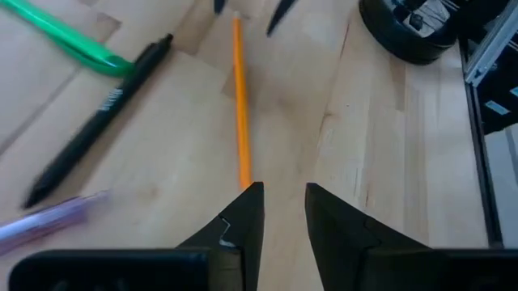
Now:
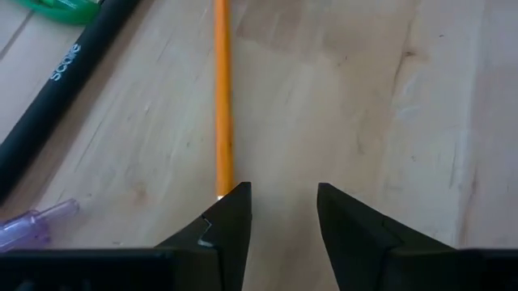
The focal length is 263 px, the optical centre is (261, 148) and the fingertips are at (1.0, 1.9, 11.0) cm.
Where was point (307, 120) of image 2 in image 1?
[266, 150]
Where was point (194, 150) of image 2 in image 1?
[193, 162]
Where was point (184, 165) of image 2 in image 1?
[185, 172]
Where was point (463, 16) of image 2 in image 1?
[360, 95]
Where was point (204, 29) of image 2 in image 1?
[200, 88]
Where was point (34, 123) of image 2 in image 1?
[87, 137]
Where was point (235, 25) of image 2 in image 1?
[220, 87]
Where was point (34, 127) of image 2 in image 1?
[86, 139]
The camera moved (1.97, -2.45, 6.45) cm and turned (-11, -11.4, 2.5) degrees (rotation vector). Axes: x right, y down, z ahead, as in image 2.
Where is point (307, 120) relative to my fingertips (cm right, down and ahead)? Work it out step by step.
Same point in image 1: (266, 150)
Lens distortion: small
Corrected for the turn = (266, 150) rotated by (11, 11.4, -2.5) degrees = (319, 97)
Disparity in y = 97 - 120 = -23 px
Pixels from centre = 97 - 148 = -51 px
Depth = (focal length * move down - pixels from centre * move ahead) / disparity = (263 * (-2.45) - (-51) * 6.45) / (-23) = (-644.35 - (-328.95)) / (-23) = -315.4 / (-23) = 13.7 cm
Right of the camera = (x - centre x) * depth / focal length = (307 - 261) * 13.7 / 263 = 2.4 cm
Down from the camera = (y - centre y) * depth / focal length = (120 - 148) * 13.7 / 263 = -1.5 cm
Offset = (right, down, depth) - fingertips = (2.4, -1.5, 13.7) - (1.0, 1.9, 11.0) = (1.4, -3.4, 2.7) cm
Between the fingers? no
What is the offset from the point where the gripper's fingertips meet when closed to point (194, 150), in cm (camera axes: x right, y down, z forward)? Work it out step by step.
Same point in image 1: (193, 162)
Lens distortion: small
Corrected for the turn = (193, 162) rotated by (11, 11.4, -2.5) degrees = (246, 113)
Disparity in x = 246 - 194 = 52 px
Pixels from centre = 246 - 261 = -15 px
Depth = (focal length * move right - pixels from centre * move ahead) / disparity = (263 * 1.97 - (-15) * 6.45) / 52 = (518.11 - (-96.75)) / 52 = 614.86 / 52 = 11.8 cm
Right of the camera = (x - centre x) * depth / focal length = (194 - 261) * 11.8 / 263 = -3.0 cm
Down from the camera = (y - centre y) * depth / focal length = (150 - 148) * 11.8 / 263 = 0.1 cm
Offset = (right, down, depth) - fingertips = (-3.0, 0.1, 11.8) - (1.0, 1.9, 11.0) = (-4.0, -1.8, 0.8) cm
Between the fingers? maybe
